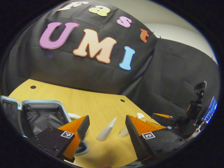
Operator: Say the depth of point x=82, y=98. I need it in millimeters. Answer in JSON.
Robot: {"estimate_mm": 506}
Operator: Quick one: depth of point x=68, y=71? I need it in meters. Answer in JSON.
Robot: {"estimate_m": 0.505}
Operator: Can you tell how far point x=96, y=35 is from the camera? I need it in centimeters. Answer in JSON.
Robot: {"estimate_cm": 46.5}
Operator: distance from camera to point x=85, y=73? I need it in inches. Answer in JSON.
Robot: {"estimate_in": 22.7}
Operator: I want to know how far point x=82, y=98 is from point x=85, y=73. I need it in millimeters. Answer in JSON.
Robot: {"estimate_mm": 224}
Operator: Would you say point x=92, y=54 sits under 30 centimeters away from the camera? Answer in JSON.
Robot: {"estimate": false}
